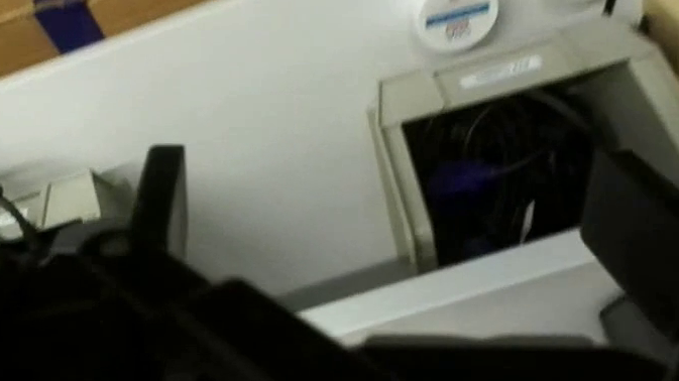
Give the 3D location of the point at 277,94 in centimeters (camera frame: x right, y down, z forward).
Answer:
(-5.5, -8.5, 64.7)

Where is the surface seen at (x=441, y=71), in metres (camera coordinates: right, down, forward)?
(0.082, -0.098, 0.610)

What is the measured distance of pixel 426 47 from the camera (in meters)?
0.624

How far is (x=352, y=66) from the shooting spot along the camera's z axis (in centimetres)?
63.7

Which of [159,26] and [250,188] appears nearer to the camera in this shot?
[159,26]

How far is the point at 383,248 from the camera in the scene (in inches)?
30.96

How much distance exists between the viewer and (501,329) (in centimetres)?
41.6

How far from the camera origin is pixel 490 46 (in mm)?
630

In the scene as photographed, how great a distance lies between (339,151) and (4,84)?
308 millimetres

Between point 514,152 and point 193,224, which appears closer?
point 514,152

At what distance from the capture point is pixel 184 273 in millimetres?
103

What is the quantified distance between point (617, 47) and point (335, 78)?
221 mm

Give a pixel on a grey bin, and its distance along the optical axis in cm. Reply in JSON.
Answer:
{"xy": [670, 115], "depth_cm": 54.6}

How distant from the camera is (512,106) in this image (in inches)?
24.53

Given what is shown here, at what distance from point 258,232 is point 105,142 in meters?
0.184

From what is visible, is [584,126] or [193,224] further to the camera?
[193,224]

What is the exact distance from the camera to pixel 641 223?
0.149 meters

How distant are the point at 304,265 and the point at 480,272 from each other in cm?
40.0
